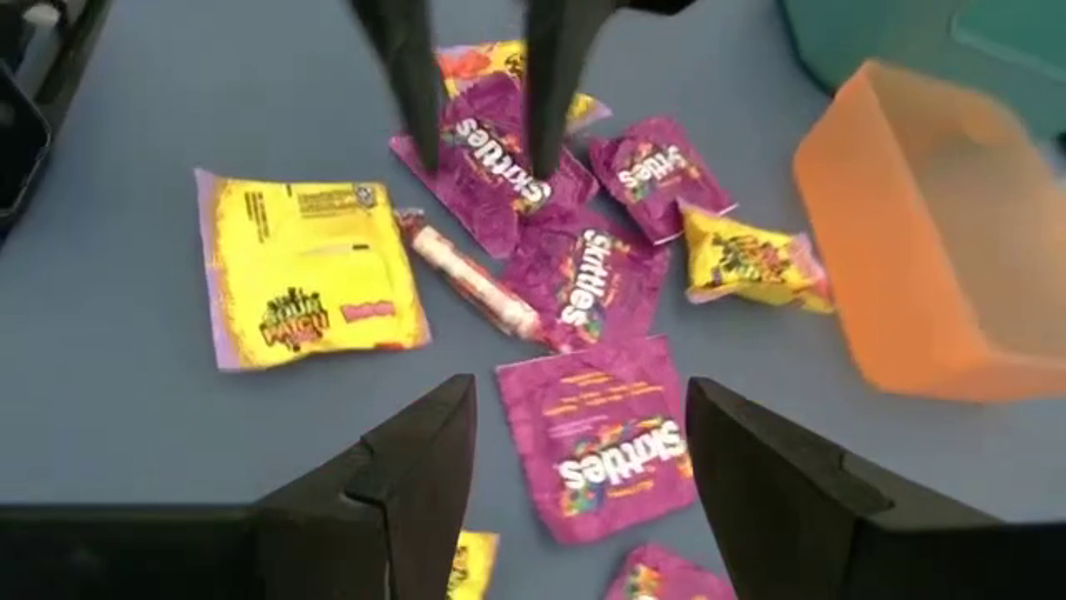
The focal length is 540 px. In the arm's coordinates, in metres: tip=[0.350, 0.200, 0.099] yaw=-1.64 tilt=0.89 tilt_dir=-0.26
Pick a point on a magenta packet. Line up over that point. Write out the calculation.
Magenta packet: pixel (593, 399)
Going straight down, the gripper lands at: (495, 488)
Gap right in the image: about 0.040 m
Gap up in the image: about 0.038 m
Image right, in the arm's axes = (cos(yaw), sin(yaw)) = (cos(-1.64), sin(-1.64)) = (-0.069, -0.998)
Image up, in the arm's axes = (-sin(yaw), cos(yaw)) = (0.998, -0.069)
Move = gap right * image right + gap up * image up = 0.040 * (-0.069, -0.998) + 0.038 * (0.998, -0.069) = (0.035, -0.043) m
Target = tip + move = (0.350, 0.200) + (0.035, -0.043) = (0.385, 0.157) m
Length of the move = sqrt(0.035^2 + (-0.043)^2) = 0.055 m
Lined up already (within 0.02 m)? 0.055 >= 0.02, so no
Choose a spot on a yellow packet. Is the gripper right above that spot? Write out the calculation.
Yellow packet: pixel (312, 292)
Going straight down, the gripper lands at: (495, 488)
Gap right in the image: about -0.075 m
Gap up in the image: about 0.063 m
Image right, in the arm's axes = (cos(yaw), sin(yaw)) = (cos(-1.64), sin(-1.64)) = (-0.069, -0.998)
Image up, in the arm's axes = (-sin(yaw), cos(yaw)) = (0.998, -0.069)
Move = gap right * image right + gap up * image up = -0.075 * (-0.069, -0.998) + 0.063 * (0.998, -0.069) = (0.068, 0.071) m
Target = tip + move = (0.350, 0.200) + (0.068, 0.071) = (0.418, 0.271) m
Length of the move = sqrt(0.068^2 + 0.071^2) = 0.098 m
Lined up (within 0.02 m)? 0.098 >= 0.02, so no
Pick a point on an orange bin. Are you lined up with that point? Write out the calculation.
Orange bin: pixel (938, 149)
Going straight down, the gripper lands at: (495, 488)
Gap right in the image: about 0.288 m
Gap up in the image: about 0.228 m
Image right, in the arm's axes = (cos(yaw), sin(yaw)) = (cos(-1.64), sin(-1.64)) = (-0.069, -0.998)
Image up, in the arm's axes = (-sin(yaw), cos(yaw)) = (0.998, -0.069)
Move = gap right * image right + gap up * image up = 0.288 * (-0.069, -0.998) + 0.228 * (0.998, -0.069) = (0.208, -0.303) m
Target = tip + move = (0.350, 0.200) + (0.208, -0.303) = (0.558, -0.103) m
Length of the move = sqrt(0.208^2 + (-0.303)^2) = 0.368 m
Lined up (within 0.02 m)? 0.368 >= 0.02, so no
